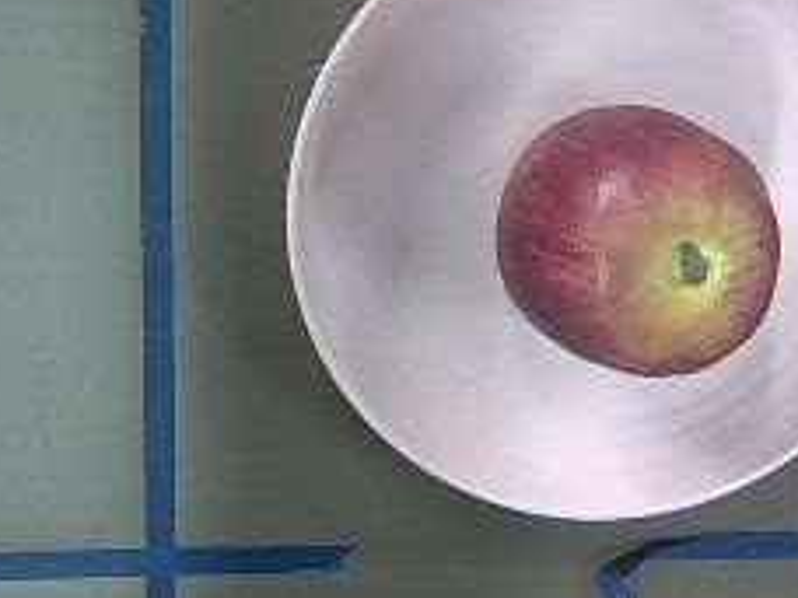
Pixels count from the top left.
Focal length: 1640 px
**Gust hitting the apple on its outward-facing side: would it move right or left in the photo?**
Left

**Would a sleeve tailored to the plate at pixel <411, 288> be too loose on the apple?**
Yes

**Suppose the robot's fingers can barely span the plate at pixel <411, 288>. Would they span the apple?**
Yes

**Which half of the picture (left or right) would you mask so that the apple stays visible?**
Left

